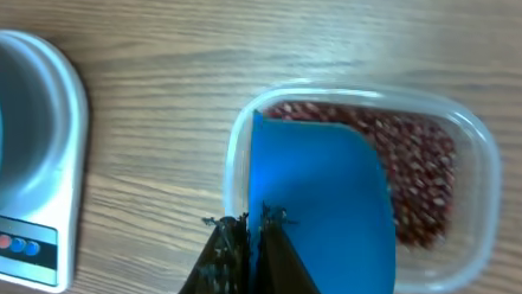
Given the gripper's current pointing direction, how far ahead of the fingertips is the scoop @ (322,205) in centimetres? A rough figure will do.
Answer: 1 cm
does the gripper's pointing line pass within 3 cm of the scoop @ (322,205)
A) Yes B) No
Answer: A) Yes
